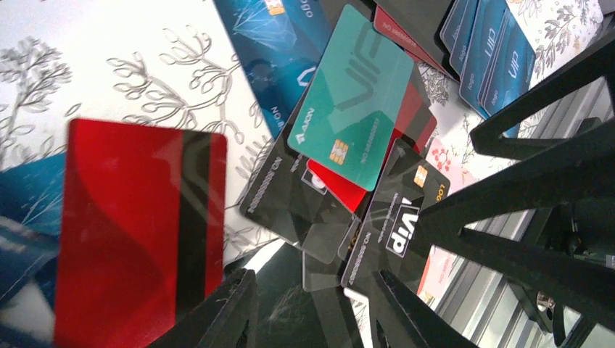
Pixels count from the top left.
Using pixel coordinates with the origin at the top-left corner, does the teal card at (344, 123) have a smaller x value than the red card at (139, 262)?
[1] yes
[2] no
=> 2
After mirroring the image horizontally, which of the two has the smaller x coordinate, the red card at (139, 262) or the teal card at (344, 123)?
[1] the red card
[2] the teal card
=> 2
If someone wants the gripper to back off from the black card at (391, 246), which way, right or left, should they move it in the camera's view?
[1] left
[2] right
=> 1
